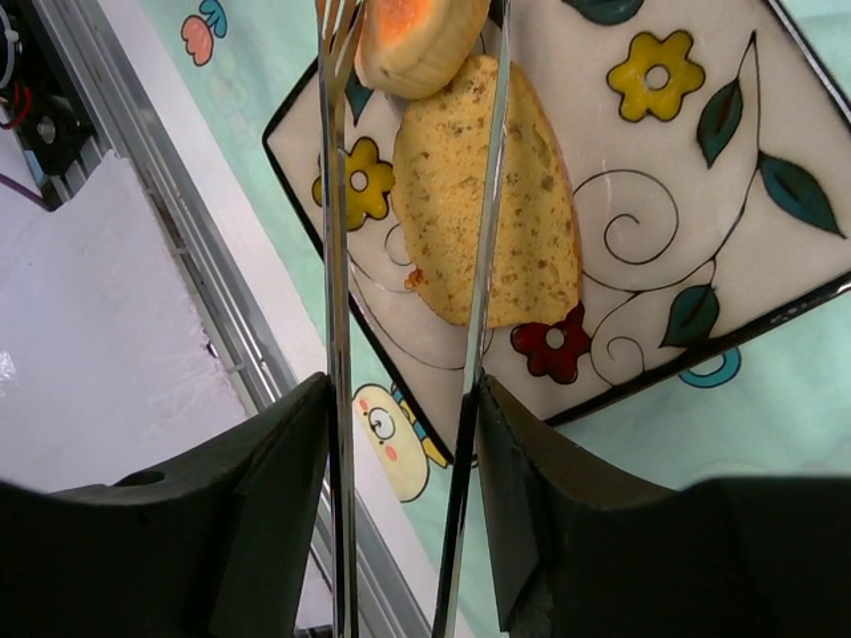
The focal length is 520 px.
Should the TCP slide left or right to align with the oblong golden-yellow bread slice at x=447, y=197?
Hmm, right.
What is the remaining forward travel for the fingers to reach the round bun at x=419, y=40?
Estimated 11.8 centimeters.
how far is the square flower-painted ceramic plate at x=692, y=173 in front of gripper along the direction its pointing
Around 9.1 centimeters to go.
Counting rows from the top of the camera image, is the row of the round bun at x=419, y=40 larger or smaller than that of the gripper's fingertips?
The row number is smaller for the round bun at x=419, y=40.
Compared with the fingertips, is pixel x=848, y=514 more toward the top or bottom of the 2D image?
Pixel x=848, y=514 is nearer the bottom of the 2D image than the fingertips.
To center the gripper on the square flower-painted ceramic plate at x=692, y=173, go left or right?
Right.
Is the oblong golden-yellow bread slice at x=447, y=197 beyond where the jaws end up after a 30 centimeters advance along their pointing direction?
No
